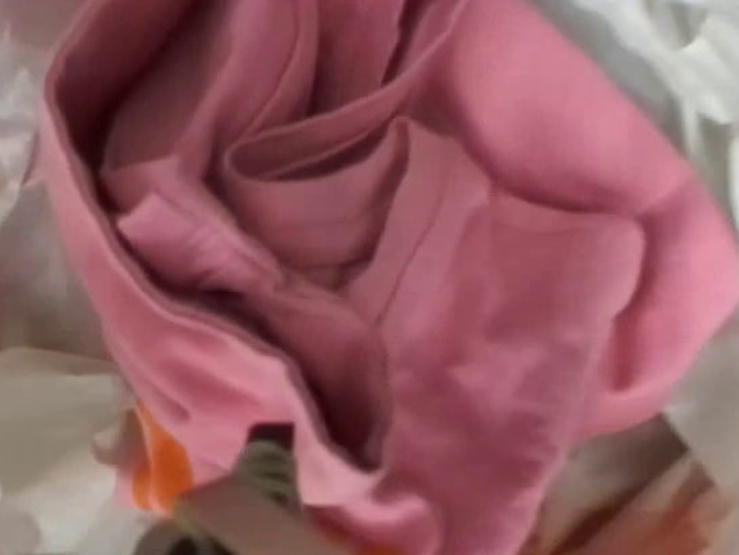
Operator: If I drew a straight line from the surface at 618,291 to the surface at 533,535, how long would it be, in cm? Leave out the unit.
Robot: 10.8
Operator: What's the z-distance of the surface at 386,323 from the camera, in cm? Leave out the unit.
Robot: 23.8
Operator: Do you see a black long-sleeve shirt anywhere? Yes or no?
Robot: No
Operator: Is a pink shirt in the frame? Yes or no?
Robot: Yes
